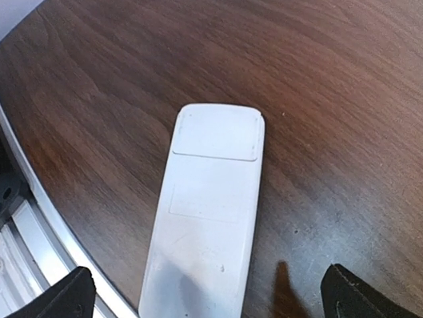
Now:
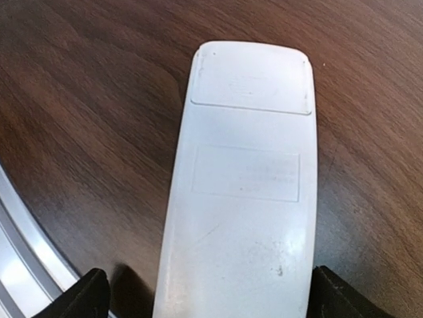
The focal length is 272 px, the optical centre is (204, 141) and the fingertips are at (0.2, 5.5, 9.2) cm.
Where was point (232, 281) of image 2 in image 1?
[191, 273]
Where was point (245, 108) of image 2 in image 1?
[208, 157]
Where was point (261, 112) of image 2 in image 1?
[219, 160]
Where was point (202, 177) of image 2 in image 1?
[176, 204]
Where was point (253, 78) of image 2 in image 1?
[216, 134]
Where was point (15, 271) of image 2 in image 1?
[53, 264]
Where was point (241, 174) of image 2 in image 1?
[201, 203]
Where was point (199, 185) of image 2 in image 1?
[174, 209]
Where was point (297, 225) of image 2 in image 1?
[236, 238]
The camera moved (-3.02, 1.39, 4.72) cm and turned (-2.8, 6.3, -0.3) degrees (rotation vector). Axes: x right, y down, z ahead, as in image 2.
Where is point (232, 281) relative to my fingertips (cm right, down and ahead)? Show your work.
In image 1: (191, 273)
Lens distortion: too large to triangulate
Depth by eye ≈ 8.0 cm
Right of the camera ≈ 0.9 cm
Down from the camera ≈ 4.6 cm
Offset = (right, down, depth) − fingertips = (0.9, 4.6, 8.0) − (0.2, 5.5, 9.2) = (0.7, -0.9, -1.2) cm
Between the fingers? maybe
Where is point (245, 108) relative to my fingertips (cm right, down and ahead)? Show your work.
In image 1: (208, 157)
Lens distortion: small
Without the rotation = (208, 157) rotated by (2.8, -6.3, 0.3) degrees = (178, 144)
Disparity in x = 178 − 245 = -67 px
Pixels from centre = 178 − 204 = -26 px
Depth = (focal length × move right − pixels from centre × move ahead) / disparity = (272 × (-3.02) − (-26) × 4.72) / (-67) = (-821.44 − (-122.72)) / (-67) = -698.72 / (-67) = 10.4 cm
Right of the camera = (x − centre x) × depth / focal length = (245 − 204) × 10.4 / 272 = 1.6 cm
Down from the camera = (y − centre y) × depth / focal length = (108 − 141) × 10.4 / 272 = -1.3 cm
Offset = (right, down, depth) − fingertips = (1.6, -1.3, 10.4) − (0.2, 5.5, 9.2) = (1.4, -6.8, 1.2) cm
Between the fingers? no
